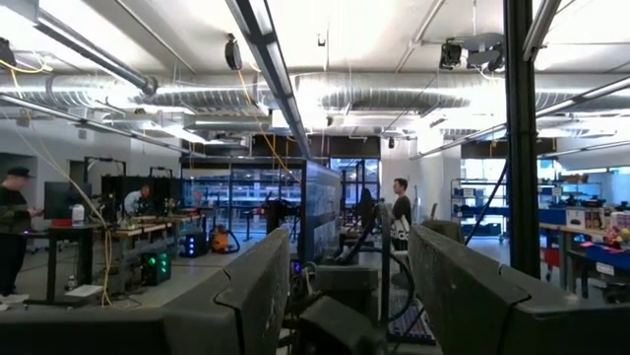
Query: Need depth of point (589, 272) from the camera. Measure in m.
Result: 2.98 meters
Query: How far does the camera sit from point (542, 90) in m?
Result: 3.87 meters
Query: With point (213, 295) as zero, what's the depth of point (573, 80) in m?
Result: 3.81 meters
Query: In three-dimensional space, how far apart are point (542, 90) and point (213, 295) in m?
Result: 4.85 meters
